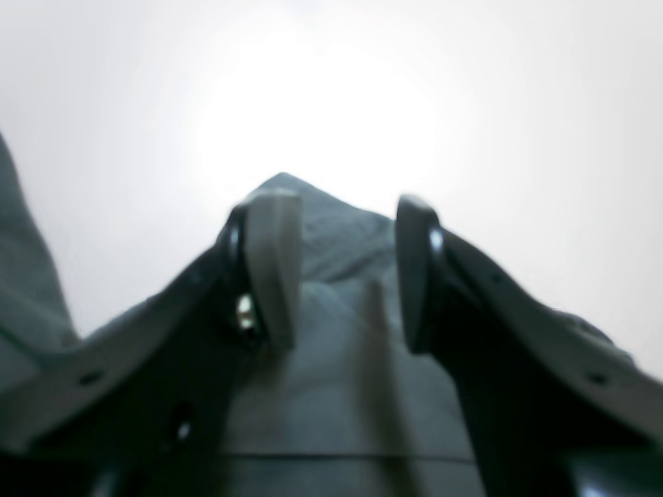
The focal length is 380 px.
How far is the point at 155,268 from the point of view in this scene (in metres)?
0.177

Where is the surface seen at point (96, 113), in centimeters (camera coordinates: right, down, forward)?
(-10.8, -6.2, 17.9)

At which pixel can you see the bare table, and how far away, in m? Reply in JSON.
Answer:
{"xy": [524, 137], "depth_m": 0.217}

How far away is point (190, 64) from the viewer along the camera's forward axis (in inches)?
7.42

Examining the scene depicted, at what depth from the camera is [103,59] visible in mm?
182

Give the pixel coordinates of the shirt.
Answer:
(331, 227)

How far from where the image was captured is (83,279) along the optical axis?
0.172 m

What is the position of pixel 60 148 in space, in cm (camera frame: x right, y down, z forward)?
(-12.2, -4.5, 17.5)

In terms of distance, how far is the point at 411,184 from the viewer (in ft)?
0.659

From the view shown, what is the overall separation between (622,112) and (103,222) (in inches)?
11.90

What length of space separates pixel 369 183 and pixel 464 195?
0.054 metres

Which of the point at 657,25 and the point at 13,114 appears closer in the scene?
the point at 13,114

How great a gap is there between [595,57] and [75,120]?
0.297 m

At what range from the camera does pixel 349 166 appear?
19.6 centimetres

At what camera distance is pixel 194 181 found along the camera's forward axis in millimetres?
183

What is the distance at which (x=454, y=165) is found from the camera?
207 mm

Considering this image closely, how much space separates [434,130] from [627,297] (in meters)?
0.151
